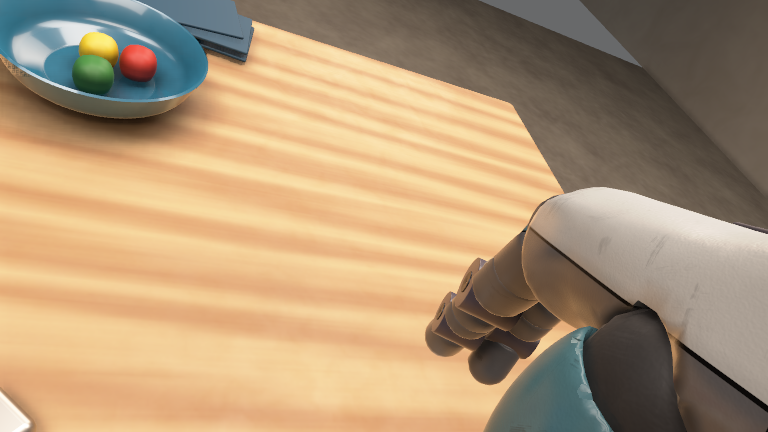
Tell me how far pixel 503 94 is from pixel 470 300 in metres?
2.93

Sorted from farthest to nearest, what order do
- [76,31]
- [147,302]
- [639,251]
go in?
[76,31] > [147,302] > [639,251]

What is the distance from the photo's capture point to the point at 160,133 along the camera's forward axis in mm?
502

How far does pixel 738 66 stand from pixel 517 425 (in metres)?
4.88

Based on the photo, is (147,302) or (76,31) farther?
(76,31)

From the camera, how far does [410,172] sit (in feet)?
2.09

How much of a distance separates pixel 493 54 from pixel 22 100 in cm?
320.3

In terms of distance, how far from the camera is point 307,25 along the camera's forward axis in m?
2.53

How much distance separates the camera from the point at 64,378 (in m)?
0.32

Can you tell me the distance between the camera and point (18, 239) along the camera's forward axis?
37.0 cm

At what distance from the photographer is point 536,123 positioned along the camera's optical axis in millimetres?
2893

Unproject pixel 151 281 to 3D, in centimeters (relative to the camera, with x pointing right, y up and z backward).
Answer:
(-16.8, -4.7, -39.2)

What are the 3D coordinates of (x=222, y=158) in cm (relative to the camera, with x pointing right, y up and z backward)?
(-15.4, 5.5, -51.5)

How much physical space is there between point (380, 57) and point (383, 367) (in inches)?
93.62

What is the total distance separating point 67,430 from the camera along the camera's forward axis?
11.97 inches

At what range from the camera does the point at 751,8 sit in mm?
4029

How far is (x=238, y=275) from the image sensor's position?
428mm

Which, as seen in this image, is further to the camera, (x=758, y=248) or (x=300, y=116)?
(x=300, y=116)

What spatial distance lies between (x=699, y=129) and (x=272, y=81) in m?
4.43

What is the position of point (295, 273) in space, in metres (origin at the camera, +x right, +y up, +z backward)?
(-0.074, -0.048, -0.455)

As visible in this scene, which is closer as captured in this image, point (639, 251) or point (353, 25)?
point (639, 251)

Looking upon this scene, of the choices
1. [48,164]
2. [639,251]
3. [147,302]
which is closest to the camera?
[639,251]

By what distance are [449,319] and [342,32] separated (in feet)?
8.55
